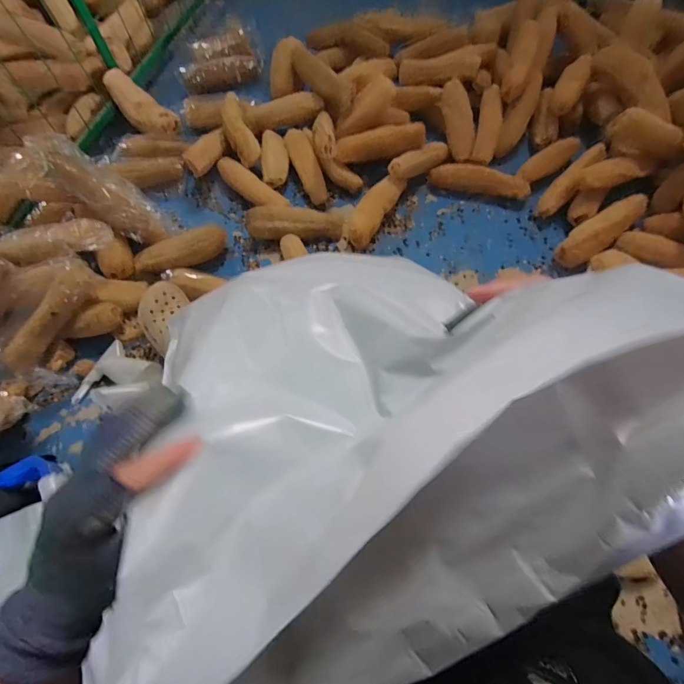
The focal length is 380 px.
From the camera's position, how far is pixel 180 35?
140.4 centimetres

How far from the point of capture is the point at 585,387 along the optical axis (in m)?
0.187

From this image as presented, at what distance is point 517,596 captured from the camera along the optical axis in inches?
6.91

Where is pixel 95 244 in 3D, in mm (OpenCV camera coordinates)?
(-561, -222, 863)

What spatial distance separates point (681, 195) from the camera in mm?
923

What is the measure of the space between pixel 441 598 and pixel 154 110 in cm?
134.9

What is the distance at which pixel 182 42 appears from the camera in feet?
4.516

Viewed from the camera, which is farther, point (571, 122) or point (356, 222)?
point (571, 122)

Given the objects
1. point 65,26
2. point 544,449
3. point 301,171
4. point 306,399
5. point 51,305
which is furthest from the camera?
point 65,26

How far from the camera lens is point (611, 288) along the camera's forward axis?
207 mm

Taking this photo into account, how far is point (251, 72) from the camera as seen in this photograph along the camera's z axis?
1.249m

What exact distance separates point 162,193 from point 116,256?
279 millimetres

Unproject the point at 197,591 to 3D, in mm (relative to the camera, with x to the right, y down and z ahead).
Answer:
(-80, 139, 210)

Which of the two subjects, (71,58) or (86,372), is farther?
(71,58)

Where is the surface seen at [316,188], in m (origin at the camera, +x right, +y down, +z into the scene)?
(-0.070, -0.418, 1.030)

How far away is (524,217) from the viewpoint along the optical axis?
101.7 cm

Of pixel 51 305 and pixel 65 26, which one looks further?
pixel 65 26

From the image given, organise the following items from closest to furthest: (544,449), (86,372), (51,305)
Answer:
(544,449), (51,305), (86,372)

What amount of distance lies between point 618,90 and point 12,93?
171.9 cm

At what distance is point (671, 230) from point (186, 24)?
5.633ft

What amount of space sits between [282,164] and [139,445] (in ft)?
3.212

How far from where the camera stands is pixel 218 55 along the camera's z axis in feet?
3.908

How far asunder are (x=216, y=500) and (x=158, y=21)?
176.3 centimetres
